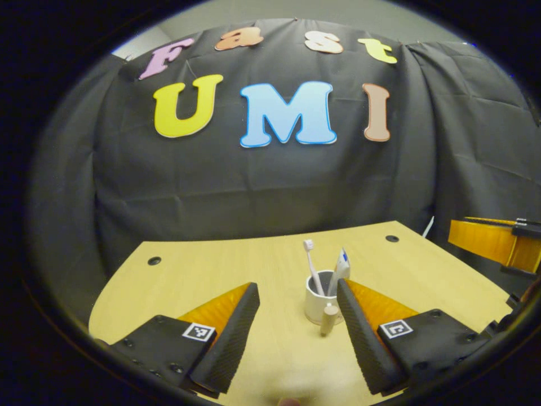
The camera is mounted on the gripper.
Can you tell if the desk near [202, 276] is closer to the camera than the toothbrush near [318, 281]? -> no
